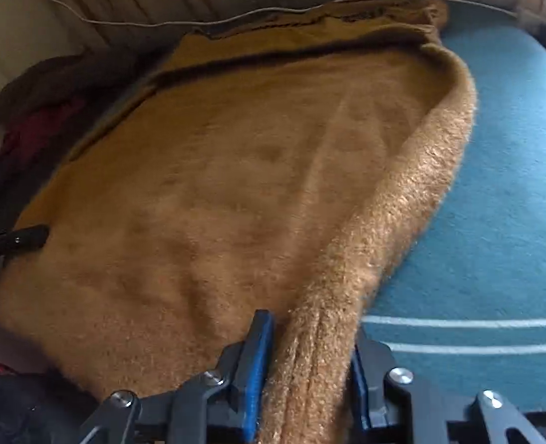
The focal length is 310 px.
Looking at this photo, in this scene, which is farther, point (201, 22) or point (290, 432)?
point (201, 22)

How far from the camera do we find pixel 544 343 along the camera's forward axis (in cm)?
9.9

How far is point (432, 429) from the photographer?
0.164 ft

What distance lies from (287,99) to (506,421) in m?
0.303

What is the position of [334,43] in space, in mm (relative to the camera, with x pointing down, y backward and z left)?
(-220, -328, -69)

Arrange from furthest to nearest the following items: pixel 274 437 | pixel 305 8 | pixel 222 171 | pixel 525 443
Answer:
pixel 305 8 > pixel 222 171 > pixel 274 437 > pixel 525 443

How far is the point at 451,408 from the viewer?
5.8 centimetres

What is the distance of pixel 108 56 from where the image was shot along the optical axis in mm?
633

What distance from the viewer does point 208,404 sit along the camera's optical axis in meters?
0.069

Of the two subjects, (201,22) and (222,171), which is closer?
(222,171)

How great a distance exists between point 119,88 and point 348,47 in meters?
0.497

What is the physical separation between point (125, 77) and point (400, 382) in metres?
0.768

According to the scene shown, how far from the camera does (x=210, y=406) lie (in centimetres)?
6.9

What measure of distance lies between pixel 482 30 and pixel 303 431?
0.504 m

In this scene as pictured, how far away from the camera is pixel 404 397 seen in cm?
6.3

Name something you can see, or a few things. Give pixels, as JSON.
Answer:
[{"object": "fuzzy tan sweater", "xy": [210, 200]}, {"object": "teal mat", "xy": [536, 200]}]

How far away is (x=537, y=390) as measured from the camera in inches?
3.45

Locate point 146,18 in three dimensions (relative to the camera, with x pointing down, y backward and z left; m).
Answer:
(-0.453, -0.539, 0.297)
